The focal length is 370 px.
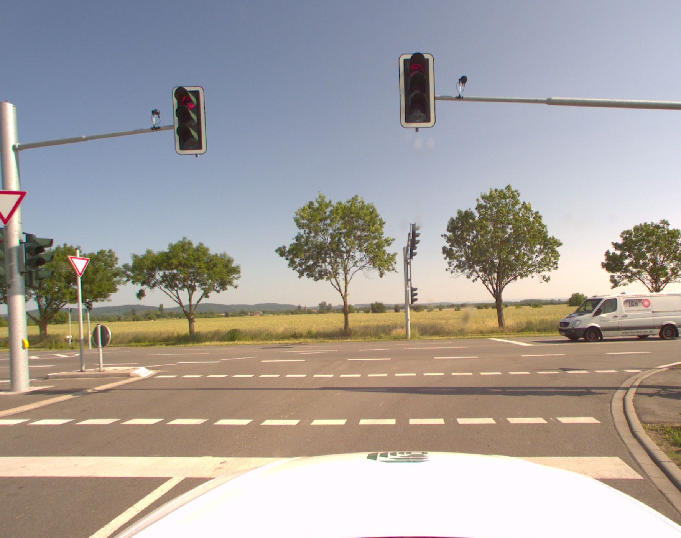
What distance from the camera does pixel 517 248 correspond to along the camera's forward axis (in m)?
31.3

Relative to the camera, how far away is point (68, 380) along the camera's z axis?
10.2 metres

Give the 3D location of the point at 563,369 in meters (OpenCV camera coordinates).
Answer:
(5.70, 2.48, 8.58)

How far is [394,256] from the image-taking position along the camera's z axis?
35.4 m

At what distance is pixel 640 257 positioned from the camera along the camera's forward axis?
2961 cm

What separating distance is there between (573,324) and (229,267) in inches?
1223

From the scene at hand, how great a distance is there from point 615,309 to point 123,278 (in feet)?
145

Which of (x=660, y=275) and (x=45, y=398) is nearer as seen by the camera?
(x=45, y=398)

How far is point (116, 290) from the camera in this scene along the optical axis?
4160cm

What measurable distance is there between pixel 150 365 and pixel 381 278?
2423 cm

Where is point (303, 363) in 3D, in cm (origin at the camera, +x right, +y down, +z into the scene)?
(-113, 302, 1196)

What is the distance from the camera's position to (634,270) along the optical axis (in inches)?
1182

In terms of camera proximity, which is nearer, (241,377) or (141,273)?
(241,377)

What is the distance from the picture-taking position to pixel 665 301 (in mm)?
15623

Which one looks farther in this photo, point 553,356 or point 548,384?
point 553,356

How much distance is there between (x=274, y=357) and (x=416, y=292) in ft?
42.6

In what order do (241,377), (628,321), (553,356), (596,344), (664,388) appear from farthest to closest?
1. (628,321)
2. (596,344)
3. (553,356)
4. (241,377)
5. (664,388)

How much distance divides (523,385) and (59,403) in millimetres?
8622

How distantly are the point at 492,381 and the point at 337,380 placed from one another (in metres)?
3.48

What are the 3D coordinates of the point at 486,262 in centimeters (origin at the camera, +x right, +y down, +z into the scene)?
(1287, -61, 3135)

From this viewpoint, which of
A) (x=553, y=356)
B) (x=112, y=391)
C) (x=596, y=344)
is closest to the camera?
(x=112, y=391)

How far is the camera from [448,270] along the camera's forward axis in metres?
34.9

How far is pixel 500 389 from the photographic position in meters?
6.54
